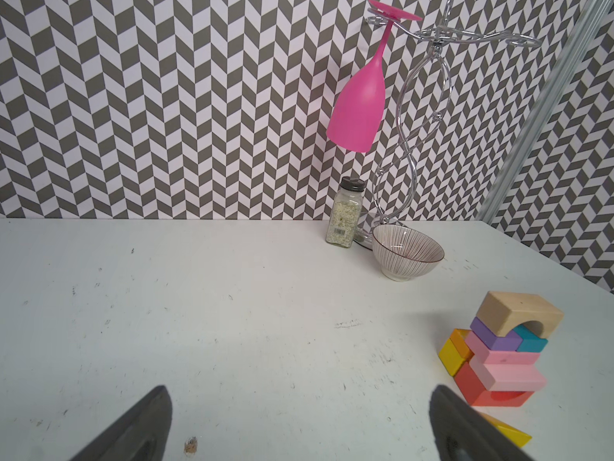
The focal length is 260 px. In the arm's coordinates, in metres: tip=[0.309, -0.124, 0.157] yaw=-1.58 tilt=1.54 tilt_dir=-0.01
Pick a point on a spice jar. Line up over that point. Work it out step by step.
Spice jar: pixel (348, 201)
Spot straight below the gripper: below the picture
Offset right in the picture: about 0.104 m
Offset up in the picture: about 0.384 m
Picture right, in the arm's axes = (cos(yaw), sin(yaw)) = (cos(-1.58), sin(-1.58)) = (-0.009, -1.000)
Picture up, in the arm's axes = (-sin(yaw), cos(yaw)) = (1.000, -0.009)
Move = offset right * picture right + offset up * picture up = 0.104 * (-0.009, -1.000) + 0.384 * (1.000, -0.009) = (0.383, -0.107) m
Goal = tip + move = (0.309, -0.124) + (0.383, -0.107) = (0.692, -0.231) m
Distance to move = sqrt(0.383^2 + (-0.107)^2) = 0.398 m
Lined up to begin with (within 0.02 m)? 0.398 >= 0.02, so no
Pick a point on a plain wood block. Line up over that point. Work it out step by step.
Plain wood block: pixel (505, 309)
Spot straight below the gripper: below the picture
Offset right in the picture: about 0.204 m
Offset up in the picture: about 0.129 m
Picture right, in the arm's axes = (cos(yaw), sin(yaw)) = (cos(-1.58), sin(-1.58)) = (-0.009, -1.000)
Picture up, in the arm's axes = (-sin(yaw), cos(yaw)) = (1.000, -0.009)
Move = offset right * picture right + offset up * picture up = 0.204 * (-0.009, -1.000) + 0.129 * (1.000, -0.009) = (0.127, -0.205) m
Goal = tip + move = (0.309, -0.124) + (0.127, -0.205) = (0.436, -0.329) m
Distance to move = sqrt(0.127^2 + (-0.205)^2) = 0.241 m
Lined up to begin with (within 0.02 m)? 0.241 >= 0.02, so no
